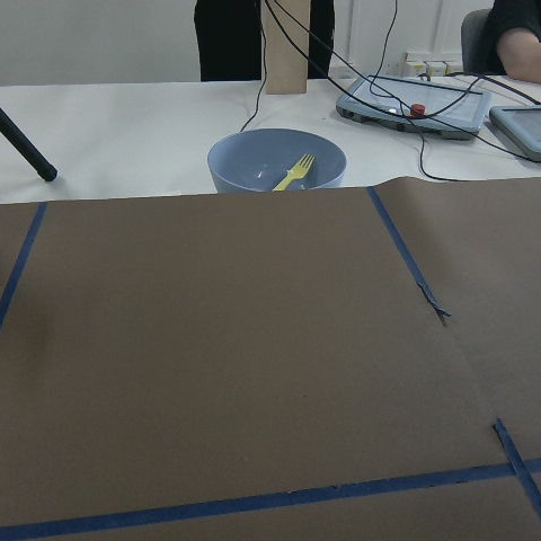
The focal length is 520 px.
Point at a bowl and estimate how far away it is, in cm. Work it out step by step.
Location: (250, 160)
Endpoints: (207, 161), (345, 157)
Apparent size = sqrt((345 - 207)**2 + (161 - 157)**2) = 138 px
Real size ~ 19.5 cm
Depth = focal length * real size / apparent size = 520 * 19.5 / 138 = 73.5 cm
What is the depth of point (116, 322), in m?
0.470
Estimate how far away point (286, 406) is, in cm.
40.8
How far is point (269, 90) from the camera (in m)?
1.173
